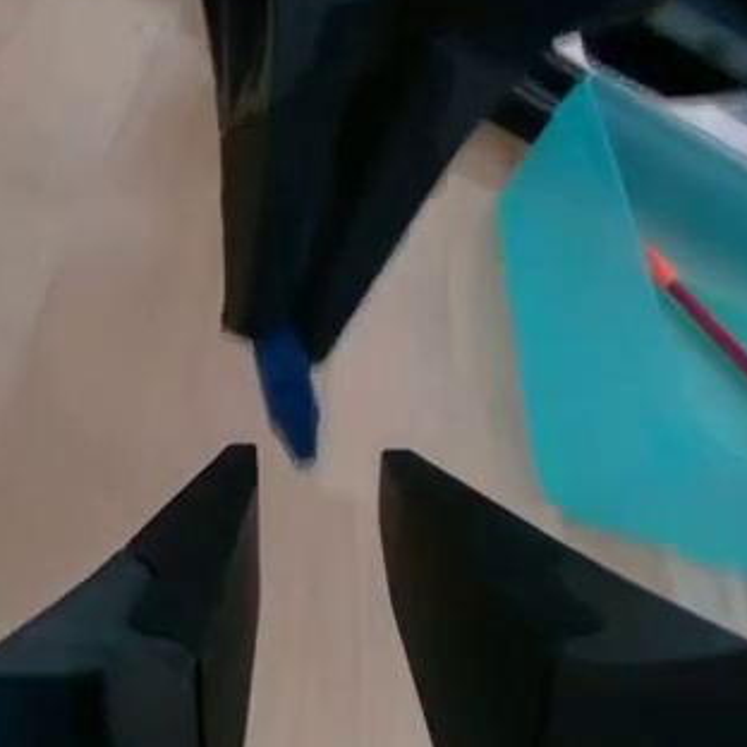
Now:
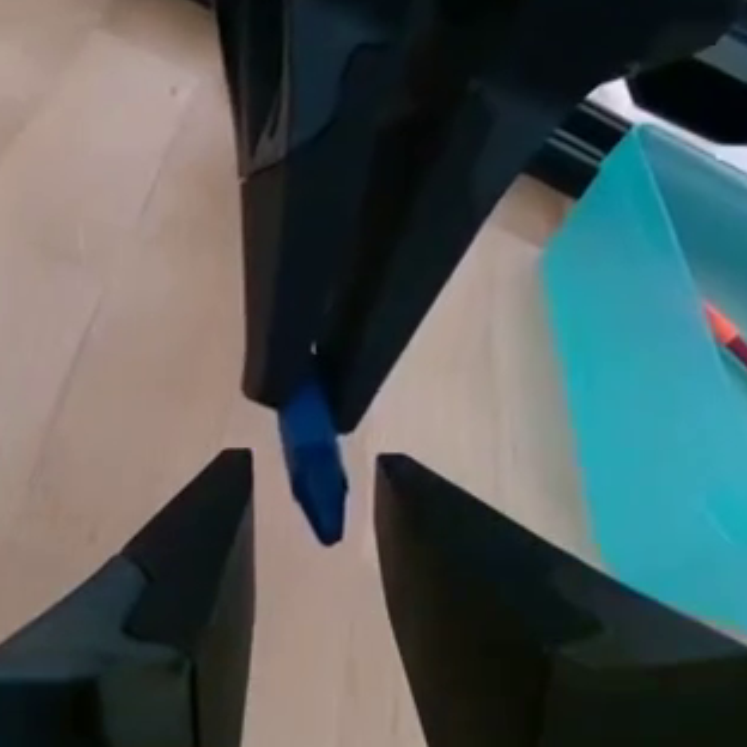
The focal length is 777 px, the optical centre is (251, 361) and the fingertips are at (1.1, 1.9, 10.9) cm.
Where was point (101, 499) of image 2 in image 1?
[79, 436]
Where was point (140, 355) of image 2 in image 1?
[111, 295]
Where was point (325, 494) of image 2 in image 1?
[299, 422]
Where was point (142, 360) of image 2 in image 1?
[114, 300]
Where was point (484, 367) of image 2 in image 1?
[440, 304]
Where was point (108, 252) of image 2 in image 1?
[76, 192]
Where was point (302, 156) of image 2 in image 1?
[281, 111]
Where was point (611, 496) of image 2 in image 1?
[551, 422]
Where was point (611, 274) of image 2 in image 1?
[561, 218]
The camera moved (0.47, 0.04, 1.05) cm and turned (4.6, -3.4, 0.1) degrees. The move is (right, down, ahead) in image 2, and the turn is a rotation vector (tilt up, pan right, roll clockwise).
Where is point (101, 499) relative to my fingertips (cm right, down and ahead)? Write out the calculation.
In image 1: (79, 436)
Lens distortion: small
Without the rotation = (79, 436) rotated by (-4.6, 3.4, -0.1) degrees = (125, 499)
Disparity in x = 125 - 101 = 24 px
Pixels from centre = 125 - 251 = -126 px
Depth = (focal length * move right - pixels from centre * move ahead) / disparity = (777 * 0.47 - (-126) * 1.05) / 24 = (365.19 - (-132.3)) / 24 = 497.49 / 24 = 20.7 cm
Right of the camera = (x - centre x) * depth / focal length = (101 - 251) * 20.7 / 777 = -4.0 cm
Down from the camera = (y - centre y) * depth / focal length = (499 - 361) * 20.7 / 777 = 3.7 cm
From the fingertips = (right, down, depth) - fingertips = (-4.0, 3.7, 20.7) - (1.1, 1.9, 10.9) = (-5.1, 1.8, 9.8) cm
Would the fingertips close on that exact spot? no
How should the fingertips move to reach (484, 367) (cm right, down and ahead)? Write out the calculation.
In image 1: (440, 304)
Lens distortion: small
Without the rotation = (440, 304) rotated by (-4.6, 3.4, -0.1) degrees = (489, 366)
Disparity in x = 489 - 484 = 5 px, too small to triangulate
Depth ~ 29.1 cm
Right of the camera = (x - centre x) * depth / focal length = (484 - 251) * 29.1 / 777 = 8.7 cm
Down from the camera = (y - centre y) * depth / focal length = (367 - 361) * 29.1 / 777 = 0.2 cm
From the fingertips = (right, down, depth) - fingertips = (8.7, 0.2, 29.1) - (1.1, 1.9, 10.9) = (7.6, -1.7, 18.2) cm
Would the fingertips close on that exact spot? no
